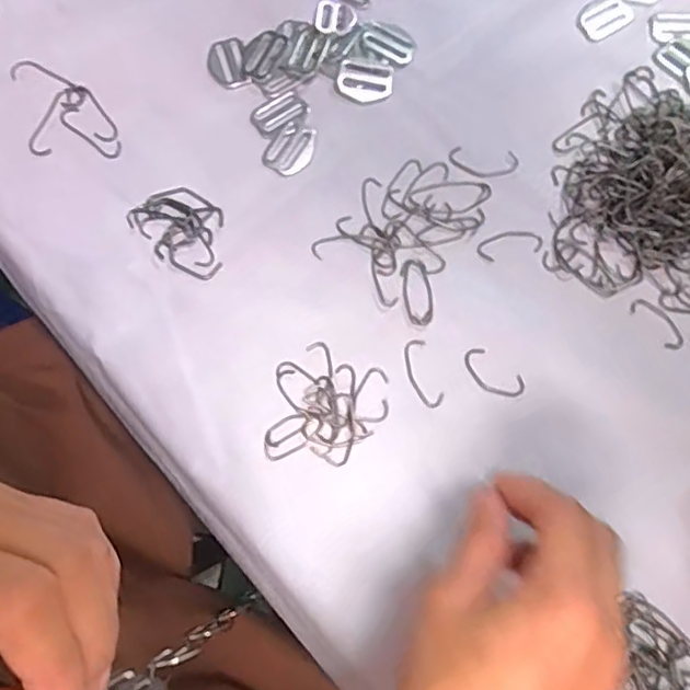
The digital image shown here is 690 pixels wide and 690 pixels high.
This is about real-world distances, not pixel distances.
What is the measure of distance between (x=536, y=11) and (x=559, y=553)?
0.331 metres

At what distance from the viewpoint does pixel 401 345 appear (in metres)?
0.343

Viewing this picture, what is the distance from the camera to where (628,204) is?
0.356 m

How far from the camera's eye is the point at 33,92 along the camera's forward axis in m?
0.374

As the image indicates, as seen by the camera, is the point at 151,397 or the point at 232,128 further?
the point at 232,128

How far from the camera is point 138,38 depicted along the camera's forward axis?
383mm

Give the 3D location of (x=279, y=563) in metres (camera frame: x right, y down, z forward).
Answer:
(-0.033, 0.109, 0.323)

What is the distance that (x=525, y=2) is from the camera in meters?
0.402

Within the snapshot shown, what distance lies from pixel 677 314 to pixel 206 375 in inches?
9.99

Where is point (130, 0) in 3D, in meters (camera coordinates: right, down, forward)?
(-0.129, -0.208, 0.390)

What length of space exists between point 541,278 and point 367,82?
0.505 feet

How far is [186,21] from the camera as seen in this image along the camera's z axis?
0.385 meters

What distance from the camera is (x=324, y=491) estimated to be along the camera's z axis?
32.6 centimetres

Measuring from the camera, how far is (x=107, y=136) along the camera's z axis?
36.9cm

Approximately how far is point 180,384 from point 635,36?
13.42 inches

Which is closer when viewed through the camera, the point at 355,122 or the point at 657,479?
the point at 657,479

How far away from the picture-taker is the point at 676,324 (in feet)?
1.142

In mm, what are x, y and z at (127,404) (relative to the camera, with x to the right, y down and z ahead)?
(-114, 31, 340)

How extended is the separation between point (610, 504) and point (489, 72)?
0.836 feet
